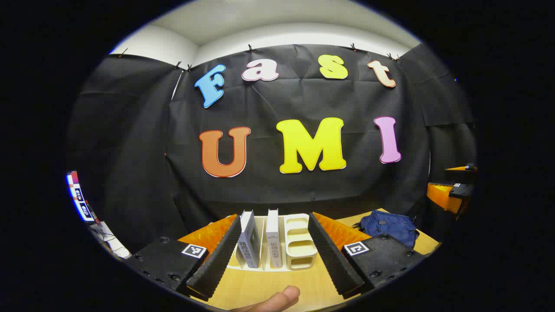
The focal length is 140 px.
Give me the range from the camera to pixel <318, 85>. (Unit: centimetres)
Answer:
63.6
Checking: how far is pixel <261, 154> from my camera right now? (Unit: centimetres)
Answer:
66.9
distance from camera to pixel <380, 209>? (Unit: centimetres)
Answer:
62.0
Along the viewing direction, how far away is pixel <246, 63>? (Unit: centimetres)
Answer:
68.2
